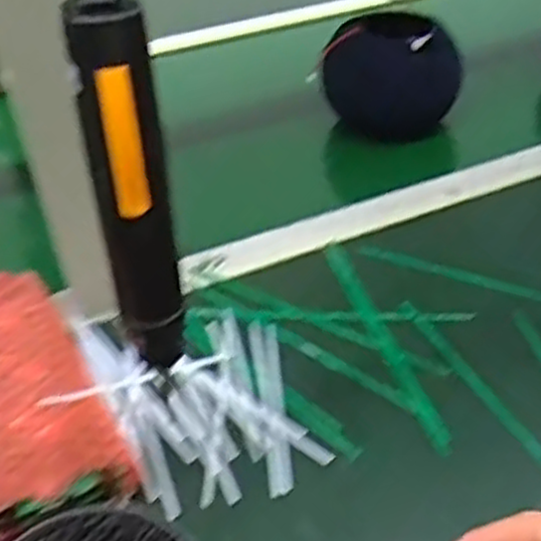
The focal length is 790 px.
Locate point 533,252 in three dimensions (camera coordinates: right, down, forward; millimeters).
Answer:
(249, -17, 729)

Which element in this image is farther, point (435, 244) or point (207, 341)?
point (435, 244)

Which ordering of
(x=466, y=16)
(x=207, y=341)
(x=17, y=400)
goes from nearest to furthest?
(x=17, y=400)
(x=207, y=341)
(x=466, y=16)

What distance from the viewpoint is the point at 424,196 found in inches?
26.02

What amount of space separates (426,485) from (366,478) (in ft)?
0.112

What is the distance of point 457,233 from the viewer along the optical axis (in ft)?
2.492

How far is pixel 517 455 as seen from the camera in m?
0.455

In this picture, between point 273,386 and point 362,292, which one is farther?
point 362,292

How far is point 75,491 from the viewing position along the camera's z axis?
1.385 feet

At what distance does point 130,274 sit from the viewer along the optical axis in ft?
1.233

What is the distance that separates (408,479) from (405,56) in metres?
0.429

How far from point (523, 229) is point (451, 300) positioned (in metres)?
0.206

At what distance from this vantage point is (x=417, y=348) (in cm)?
52.7

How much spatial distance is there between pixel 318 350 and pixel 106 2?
29.6 cm

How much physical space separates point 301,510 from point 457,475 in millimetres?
92

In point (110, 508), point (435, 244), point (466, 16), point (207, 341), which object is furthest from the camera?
point (466, 16)

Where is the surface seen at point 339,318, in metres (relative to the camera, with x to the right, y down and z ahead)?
(0.049, 0.034, 0.555)

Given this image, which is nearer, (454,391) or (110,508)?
(110,508)

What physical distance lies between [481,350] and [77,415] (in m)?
0.258

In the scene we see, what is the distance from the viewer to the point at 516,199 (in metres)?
0.714

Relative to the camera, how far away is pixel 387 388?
19.68 inches

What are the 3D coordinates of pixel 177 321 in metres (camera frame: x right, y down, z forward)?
(-0.046, 0.026, 0.396)

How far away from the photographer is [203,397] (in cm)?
50.6
